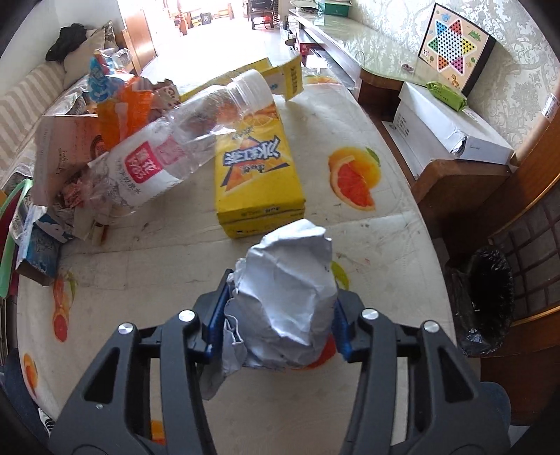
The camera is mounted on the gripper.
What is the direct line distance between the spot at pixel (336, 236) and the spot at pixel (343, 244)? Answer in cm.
Best guess: 0.8 centimeters.
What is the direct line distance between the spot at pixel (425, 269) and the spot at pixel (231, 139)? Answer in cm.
Best guess: 18.3 centimeters.
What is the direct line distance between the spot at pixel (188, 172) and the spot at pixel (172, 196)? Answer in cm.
Best guess: 4.7 centimeters.
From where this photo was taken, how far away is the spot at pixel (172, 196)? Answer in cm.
17.7 centimeters.
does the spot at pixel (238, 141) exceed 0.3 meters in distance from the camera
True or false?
false
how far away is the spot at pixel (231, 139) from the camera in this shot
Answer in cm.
15.5 centimeters or so.
